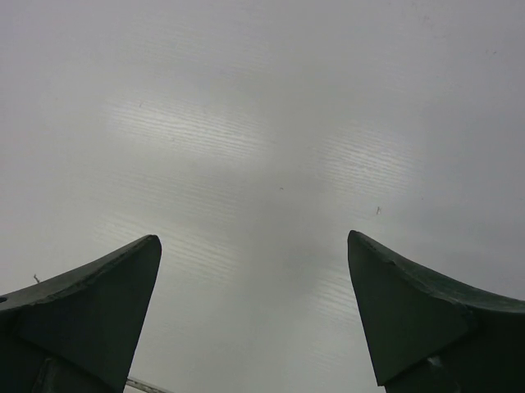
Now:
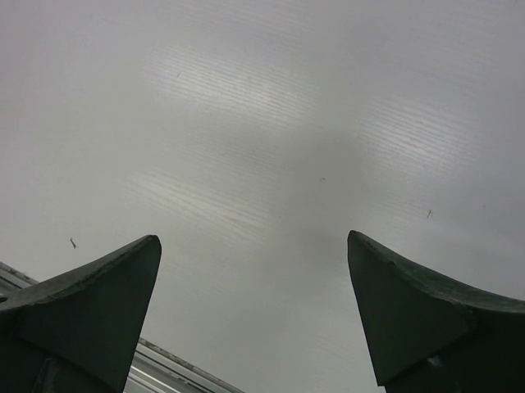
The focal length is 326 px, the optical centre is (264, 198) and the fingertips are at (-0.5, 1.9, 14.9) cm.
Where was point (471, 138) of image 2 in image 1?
[403, 142]
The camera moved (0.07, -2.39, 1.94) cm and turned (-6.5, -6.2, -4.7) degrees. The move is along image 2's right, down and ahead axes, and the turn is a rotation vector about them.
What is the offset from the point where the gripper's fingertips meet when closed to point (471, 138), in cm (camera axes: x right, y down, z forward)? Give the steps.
Same point in image 1: (403, 142)
Lens distortion: small
Corrected for the turn = (403, 142) rotated by (6.5, 6.2, 4.7) degrees = (457, 113)
Shift in y = 113 - 138 = -25 px
Pixels from centre = 113 - 198 = -85 px
Depth = (focal length * move down - pixels from centre * move ahead) / shift = (326 * (-2.39) - (-85) * 1.94) / (-25) = (-779.14 - (-164.9)) / (-25) = -614.24 / (-25) = 24.6 cm
Right of the camera ~ 15.9 cm
Down from the camera ~ -4.6 cm
From the fingertips = (right, down, depth) - fingertips = (15.9, -4.6, 24.6) - (-0.5, 1.9, 14.9) = (16.4, -6.5, 9.7) cm
Between the fingers? no
